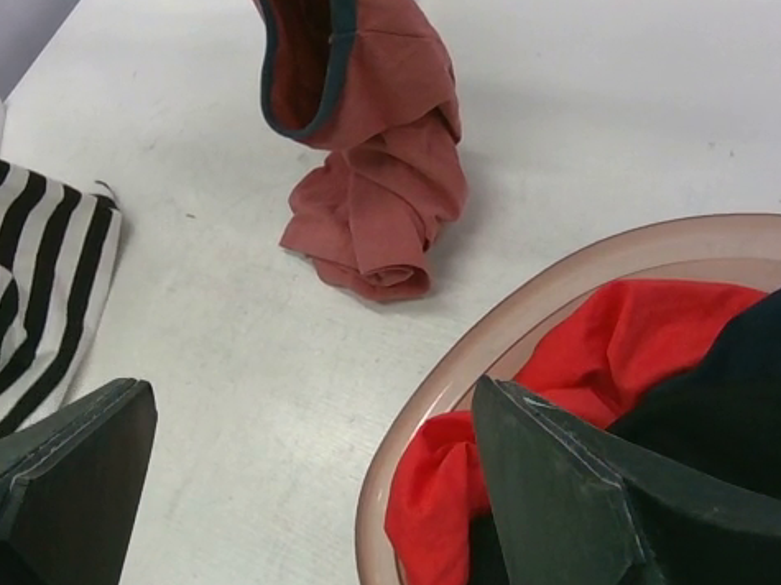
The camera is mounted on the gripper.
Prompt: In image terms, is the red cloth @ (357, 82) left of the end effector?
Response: No.

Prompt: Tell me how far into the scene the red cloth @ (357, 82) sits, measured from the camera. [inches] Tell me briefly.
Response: Somewhere near 16.9 inches.

